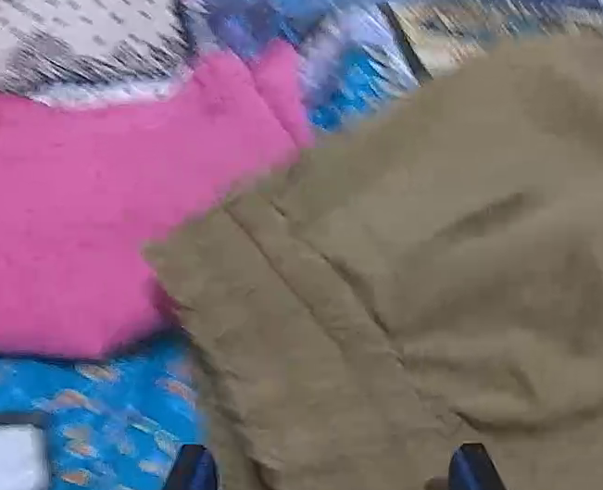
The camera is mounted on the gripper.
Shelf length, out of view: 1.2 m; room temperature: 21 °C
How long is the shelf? 1.2 m
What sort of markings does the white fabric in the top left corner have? Small dark flecks
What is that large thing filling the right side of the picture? It is a wrinkled piece of olive-brown cloth, probably a garment.
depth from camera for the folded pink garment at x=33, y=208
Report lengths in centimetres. 26.9
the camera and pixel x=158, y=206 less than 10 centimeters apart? nope
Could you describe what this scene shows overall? Several pieces of fabric or clothing are spread out on a brightly patterned surface. The view is slightly blurred, and two dark gripper tips with blue on them poke in at the bottom edge.
